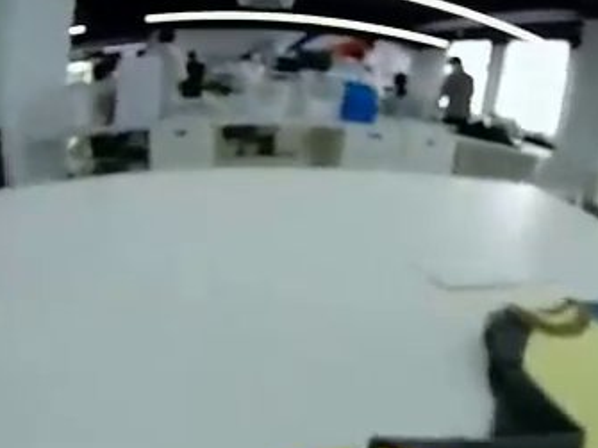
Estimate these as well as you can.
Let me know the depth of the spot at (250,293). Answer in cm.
40.1cm
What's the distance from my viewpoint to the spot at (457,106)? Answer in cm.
435.7cm
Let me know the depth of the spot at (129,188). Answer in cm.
78.0cm
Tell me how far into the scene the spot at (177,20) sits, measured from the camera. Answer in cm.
566.1cm
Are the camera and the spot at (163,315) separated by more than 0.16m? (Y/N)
Y
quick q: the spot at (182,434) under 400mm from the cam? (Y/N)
Y
